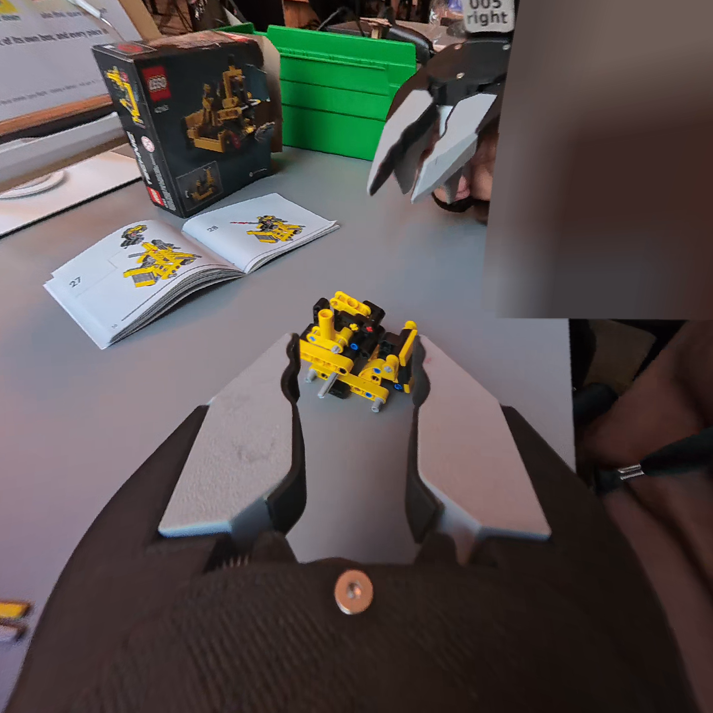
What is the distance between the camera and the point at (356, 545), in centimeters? Approximately 15.4 centimeters.
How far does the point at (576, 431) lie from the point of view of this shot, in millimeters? Around 266 millimeters.
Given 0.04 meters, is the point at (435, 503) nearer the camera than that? no
